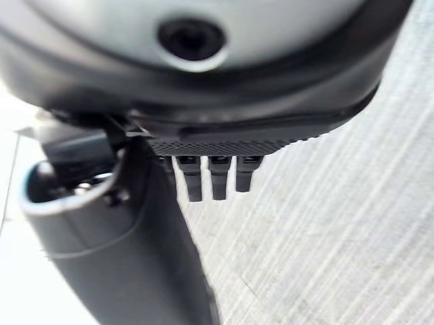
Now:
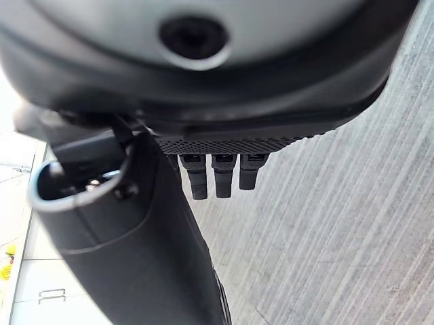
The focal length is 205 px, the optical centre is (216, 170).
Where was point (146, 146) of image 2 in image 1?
on the gripper
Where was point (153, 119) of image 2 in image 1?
on the gripper
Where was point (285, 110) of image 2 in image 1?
on the gripper
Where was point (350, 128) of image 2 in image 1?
hidden
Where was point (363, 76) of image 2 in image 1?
on the gripper
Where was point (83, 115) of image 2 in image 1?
on the gripper
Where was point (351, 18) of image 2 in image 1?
on the gripper
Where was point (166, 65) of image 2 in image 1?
on the gripper
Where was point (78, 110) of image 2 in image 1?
on the gripper
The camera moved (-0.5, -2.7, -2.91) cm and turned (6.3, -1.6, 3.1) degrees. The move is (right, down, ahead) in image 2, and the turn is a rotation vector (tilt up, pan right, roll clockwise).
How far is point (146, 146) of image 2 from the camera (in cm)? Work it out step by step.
In image 1: it moves with the camera, so can't triangulate
Depth by eye ≈ 6.0 cm
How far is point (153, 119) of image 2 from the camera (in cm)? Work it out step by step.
In image 1: it moves with the camera, so can't triangulate
Depth by eye ≈ 5.9 cm
